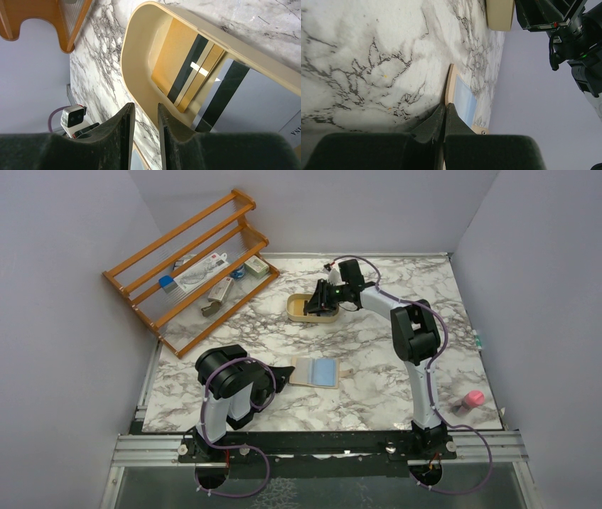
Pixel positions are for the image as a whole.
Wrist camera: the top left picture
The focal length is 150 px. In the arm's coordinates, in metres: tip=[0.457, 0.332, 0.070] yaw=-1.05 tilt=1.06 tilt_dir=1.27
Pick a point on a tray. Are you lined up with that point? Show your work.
Tray: at (156, 31)
Going straight down, the gripper lands at: (174, 98)
Offset right in the image ≈ -0.027 m
Offset up in the image ≈ 0.074 m
Image right, in the arm's axes = (cos(yaw), sin(yaw)) = (cos(-1.05), sin(-1.05)) = (0.498, -0.867)
Image up, in the arm's axes = (-sin(yaw), cos(yaw)) = (0.867, 0.498)
Move = offset right * image right + offset up * image up = -0.027 * (0.498, -0.867) + 0.074 * (0.867, 0.498) = (0.051, 0.060) m
Target = tip + move = (0.457, 0.332) + (0.051, 0.060) = (0.508, 0.392) m
Distance to move = sqrt(0.051^2 + 0.060^2) = 0.079 m
Lined up (within 0.02 m)? 0.079 >= 0.02, so no
